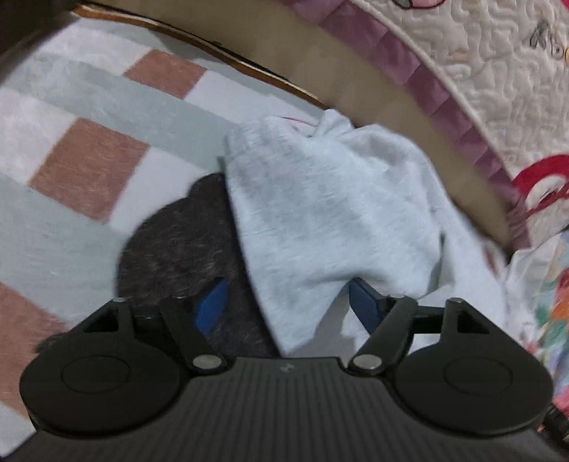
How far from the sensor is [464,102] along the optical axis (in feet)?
0.882

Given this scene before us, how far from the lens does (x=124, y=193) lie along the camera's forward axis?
150 millimetres

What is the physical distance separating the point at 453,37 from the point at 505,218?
1.266ft

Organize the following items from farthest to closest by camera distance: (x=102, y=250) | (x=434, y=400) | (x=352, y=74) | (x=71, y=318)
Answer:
(x=352, y=74) → (x=102, y=250) → (x=71, y=318) → (x=434, y=400)

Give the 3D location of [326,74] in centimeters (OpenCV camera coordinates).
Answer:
(5.0, -19.0, 29.1)

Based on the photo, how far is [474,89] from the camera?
0.823ft

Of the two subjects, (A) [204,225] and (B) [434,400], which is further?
(A) [204,225]

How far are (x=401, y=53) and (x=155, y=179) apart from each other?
11.31 inches

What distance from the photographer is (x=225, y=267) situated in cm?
16.4

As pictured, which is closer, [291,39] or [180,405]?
[180,405]

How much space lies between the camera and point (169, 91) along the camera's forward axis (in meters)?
0.203

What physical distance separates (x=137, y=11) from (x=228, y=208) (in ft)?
1.000

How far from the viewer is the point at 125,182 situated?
0.502 ft

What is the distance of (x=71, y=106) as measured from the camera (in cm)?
14.7

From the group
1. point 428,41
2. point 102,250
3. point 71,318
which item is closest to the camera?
point 71,318

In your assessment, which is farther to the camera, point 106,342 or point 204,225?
point 204,225

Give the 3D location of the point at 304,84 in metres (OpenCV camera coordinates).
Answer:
(0.025, -0.183, 0.307)

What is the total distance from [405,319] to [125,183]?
17.0 centimetres

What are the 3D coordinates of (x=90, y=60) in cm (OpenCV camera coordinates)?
(-18.4, -15.8, 16.9)

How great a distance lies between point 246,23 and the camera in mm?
245

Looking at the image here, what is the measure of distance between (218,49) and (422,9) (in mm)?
243

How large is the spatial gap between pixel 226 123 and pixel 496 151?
0.387 metres

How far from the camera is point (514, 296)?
434mm
